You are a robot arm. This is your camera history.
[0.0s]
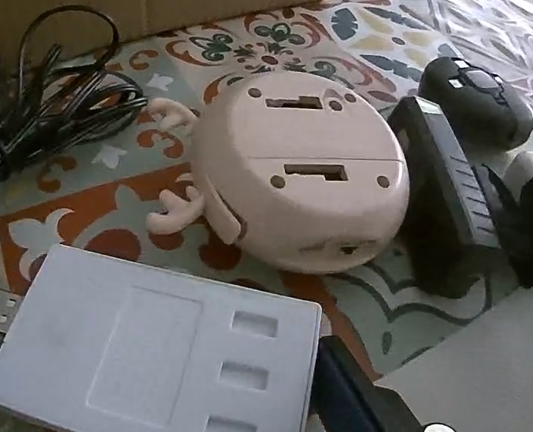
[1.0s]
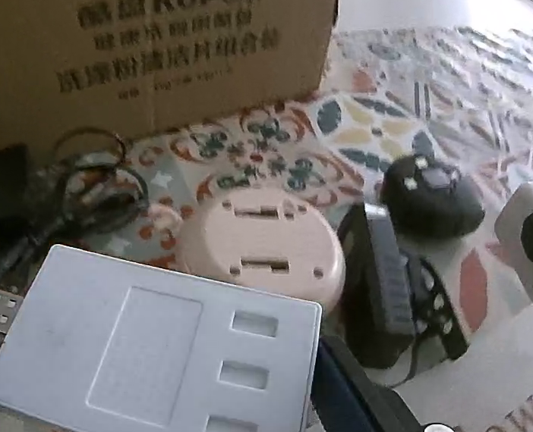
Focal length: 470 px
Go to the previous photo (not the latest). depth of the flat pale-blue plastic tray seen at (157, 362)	4.0 inches
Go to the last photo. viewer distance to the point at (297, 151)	11.1 inches
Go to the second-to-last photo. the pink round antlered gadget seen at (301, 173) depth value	5.1 inches
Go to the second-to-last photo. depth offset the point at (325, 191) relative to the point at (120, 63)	-3.1 inches
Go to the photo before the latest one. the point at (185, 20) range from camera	8.8 inches
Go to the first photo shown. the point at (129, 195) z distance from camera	6.2 inches
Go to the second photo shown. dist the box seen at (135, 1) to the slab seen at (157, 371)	7.0 inches
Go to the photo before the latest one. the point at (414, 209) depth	6.2 inches
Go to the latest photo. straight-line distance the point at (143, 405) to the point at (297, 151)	8.2 inches
